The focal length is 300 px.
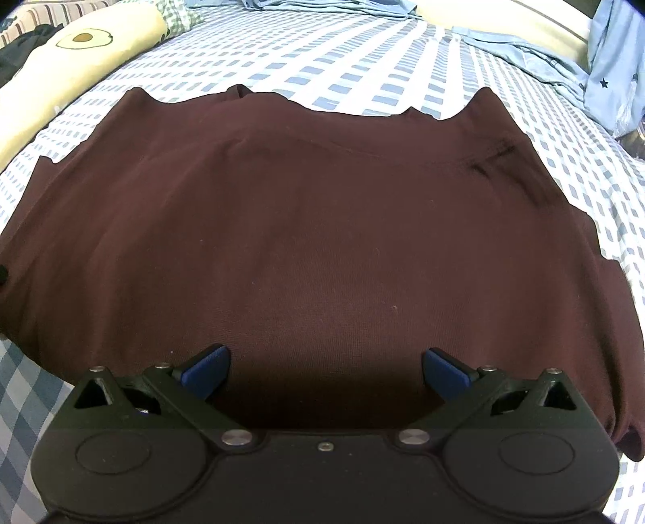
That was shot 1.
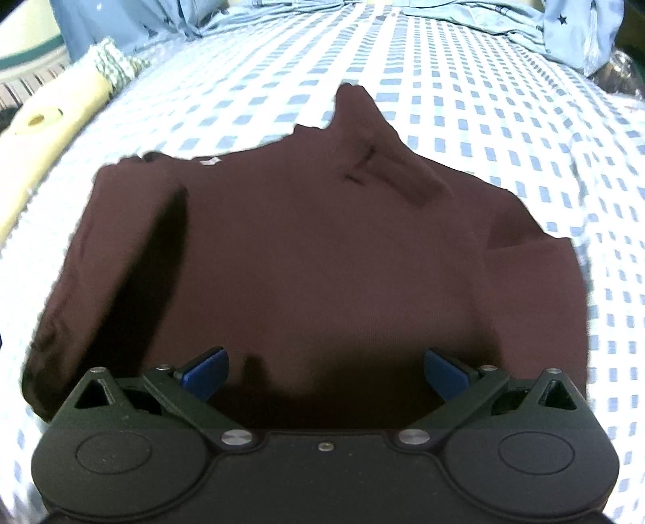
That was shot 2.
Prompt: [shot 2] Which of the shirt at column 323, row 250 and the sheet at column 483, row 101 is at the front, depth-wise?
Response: The shirt.

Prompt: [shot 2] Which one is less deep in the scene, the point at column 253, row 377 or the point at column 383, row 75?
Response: The point at column 253, row 377 is nearer the lens.

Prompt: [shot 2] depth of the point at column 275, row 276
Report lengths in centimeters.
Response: Looks like 20cm.

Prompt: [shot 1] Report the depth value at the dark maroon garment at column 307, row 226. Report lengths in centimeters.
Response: About 19cm.

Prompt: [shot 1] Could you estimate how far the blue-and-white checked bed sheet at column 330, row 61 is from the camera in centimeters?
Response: Looks like 41cm.

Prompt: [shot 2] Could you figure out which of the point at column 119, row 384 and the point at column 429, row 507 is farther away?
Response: I think the point at column 119, row 384.

